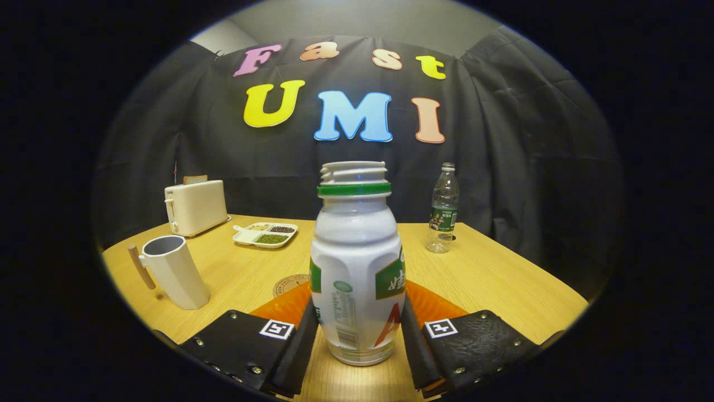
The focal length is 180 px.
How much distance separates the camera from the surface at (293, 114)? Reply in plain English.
The surface at (293, 114) appears at a camera distance of 27.4 in.

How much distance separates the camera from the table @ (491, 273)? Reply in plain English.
The table @ (491, 273) appears at a camera distance of 10.8 in.

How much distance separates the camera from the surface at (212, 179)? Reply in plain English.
The surface at (212, 179) appears at a camera distance of 27.5 in.

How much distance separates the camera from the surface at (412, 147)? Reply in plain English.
The surface at (412, 147) appears at a camera distance of 30.9 in.

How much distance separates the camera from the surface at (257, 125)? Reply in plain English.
The surface at (257, 125) appears at a camera distance of 27.0 in.

